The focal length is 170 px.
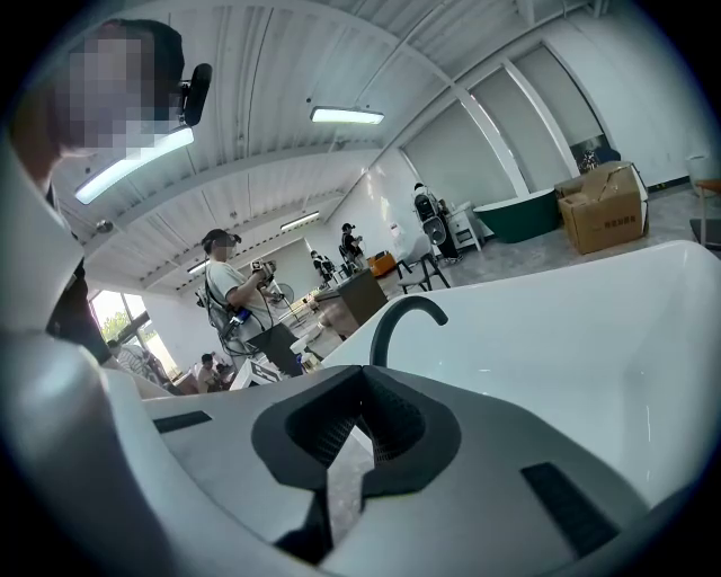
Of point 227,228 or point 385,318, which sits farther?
point 227,228

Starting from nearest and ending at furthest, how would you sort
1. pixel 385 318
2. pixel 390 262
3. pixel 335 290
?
pixel 385 318 < pixel 335 290 < pixel 390 262

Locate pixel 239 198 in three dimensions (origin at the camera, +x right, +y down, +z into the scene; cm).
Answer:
(-213.7, -149.0, 249.3)

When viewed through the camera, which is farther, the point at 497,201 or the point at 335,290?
the point at 497,201

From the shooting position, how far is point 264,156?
6.067ft

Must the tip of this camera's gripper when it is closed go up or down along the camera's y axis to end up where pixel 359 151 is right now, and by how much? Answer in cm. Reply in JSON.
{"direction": "up", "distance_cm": 255.8}

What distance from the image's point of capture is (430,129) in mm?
2422

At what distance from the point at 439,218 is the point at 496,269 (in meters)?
1.155

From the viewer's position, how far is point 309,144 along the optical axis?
220.8cm

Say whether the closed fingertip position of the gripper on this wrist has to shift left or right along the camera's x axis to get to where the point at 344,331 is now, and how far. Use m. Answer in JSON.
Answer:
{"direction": "left", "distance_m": 0.186}

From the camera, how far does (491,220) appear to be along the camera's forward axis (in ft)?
6.643

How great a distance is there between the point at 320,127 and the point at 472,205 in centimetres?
287.3

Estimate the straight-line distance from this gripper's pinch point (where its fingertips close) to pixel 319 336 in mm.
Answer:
3221

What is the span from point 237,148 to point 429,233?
9.594ft

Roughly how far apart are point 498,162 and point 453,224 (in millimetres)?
1337

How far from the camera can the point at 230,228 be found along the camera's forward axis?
315.6 cm

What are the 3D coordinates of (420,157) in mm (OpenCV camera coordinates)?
(1236, -2542, 2900)

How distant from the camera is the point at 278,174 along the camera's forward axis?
8.264 ft

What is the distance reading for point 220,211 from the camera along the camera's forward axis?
7.993ft

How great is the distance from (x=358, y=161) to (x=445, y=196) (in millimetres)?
2103

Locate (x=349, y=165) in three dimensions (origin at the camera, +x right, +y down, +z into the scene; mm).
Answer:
(-227, -2696, 3467)

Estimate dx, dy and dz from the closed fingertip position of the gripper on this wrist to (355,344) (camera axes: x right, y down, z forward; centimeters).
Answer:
(-1.6, 28.3, 79.3)

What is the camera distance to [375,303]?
1.773 metres

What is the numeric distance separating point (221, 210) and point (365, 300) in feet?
9.875

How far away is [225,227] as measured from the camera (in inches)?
118.60

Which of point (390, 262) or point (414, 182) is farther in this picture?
point (390, 262)

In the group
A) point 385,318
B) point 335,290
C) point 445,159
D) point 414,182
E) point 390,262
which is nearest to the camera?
point 385,318
